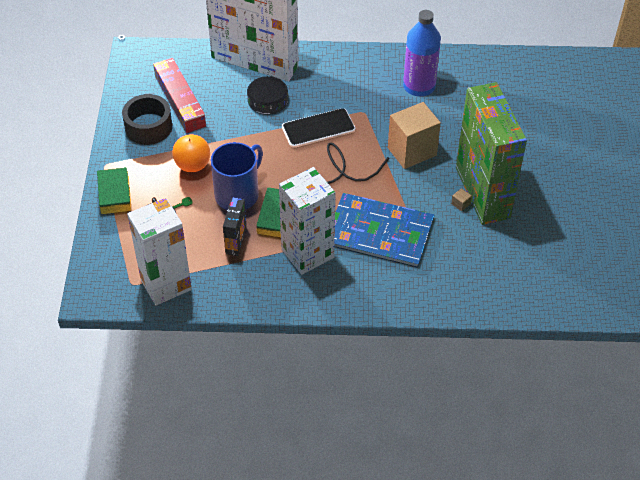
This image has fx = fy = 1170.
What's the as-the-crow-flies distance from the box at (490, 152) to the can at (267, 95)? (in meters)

0.54 m

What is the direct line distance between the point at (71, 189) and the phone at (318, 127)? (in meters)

1.10 m

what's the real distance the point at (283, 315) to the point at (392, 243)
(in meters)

0.26 m

